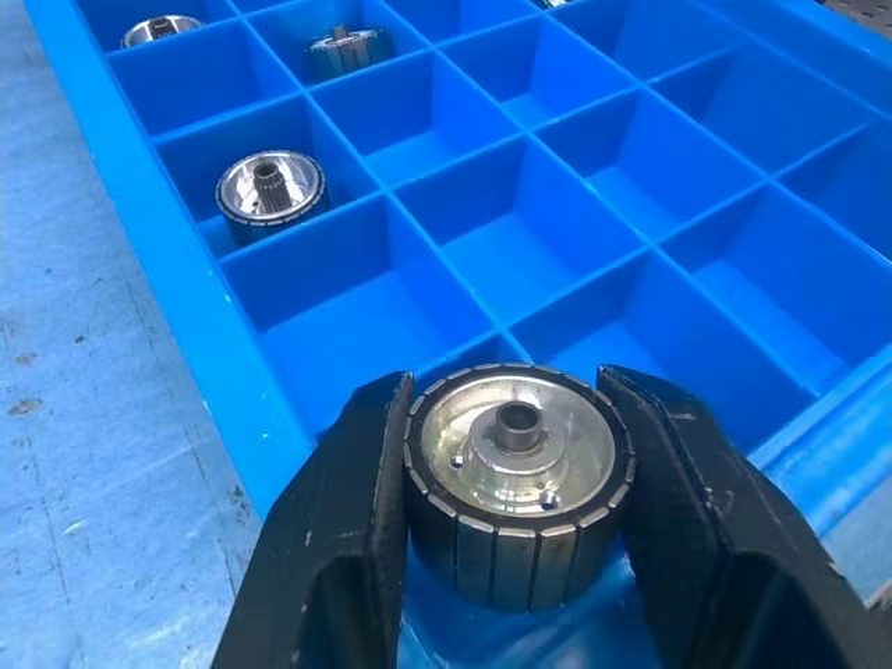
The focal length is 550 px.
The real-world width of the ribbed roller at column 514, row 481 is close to 30 mm.
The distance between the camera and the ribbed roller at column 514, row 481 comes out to 75 mm.
